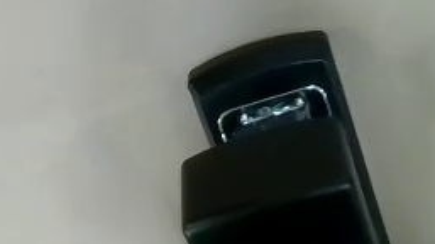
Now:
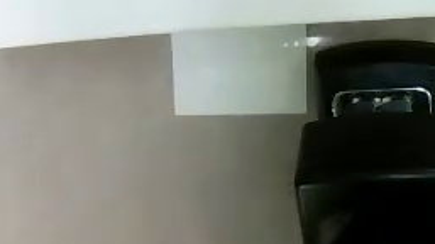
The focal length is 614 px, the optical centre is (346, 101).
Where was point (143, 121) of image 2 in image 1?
out of view
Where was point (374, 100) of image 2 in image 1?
moved
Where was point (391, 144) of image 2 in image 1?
on the gripper
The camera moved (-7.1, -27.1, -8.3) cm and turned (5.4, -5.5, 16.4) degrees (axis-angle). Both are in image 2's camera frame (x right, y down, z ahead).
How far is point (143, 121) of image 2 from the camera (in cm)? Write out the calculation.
In image 1: out of view, so can't triangulate
Depth ≈ 16.1 cm
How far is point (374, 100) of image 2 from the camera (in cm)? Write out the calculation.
In image 1: it moved, so can't triangulate
Depth ≈ 12.4 cm
